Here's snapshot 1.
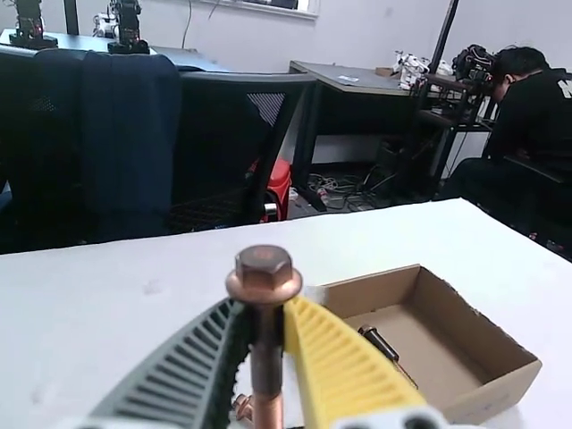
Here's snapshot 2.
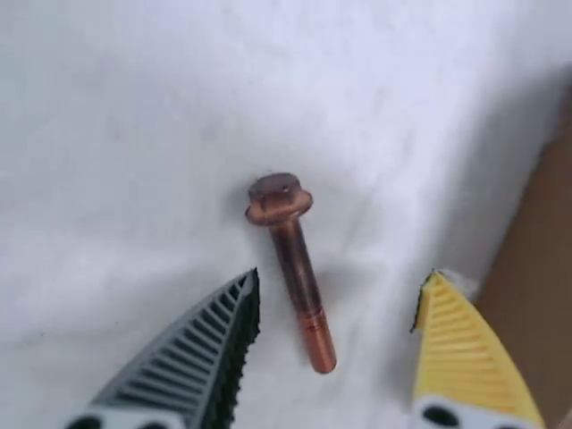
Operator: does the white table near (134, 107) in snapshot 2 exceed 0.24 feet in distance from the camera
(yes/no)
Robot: Yes.
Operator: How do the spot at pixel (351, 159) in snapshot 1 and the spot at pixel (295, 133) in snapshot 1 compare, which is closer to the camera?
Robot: The spot at pixel (295, 133) in snapshot 1.
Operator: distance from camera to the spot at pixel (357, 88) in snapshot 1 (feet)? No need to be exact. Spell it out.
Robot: Six feet.
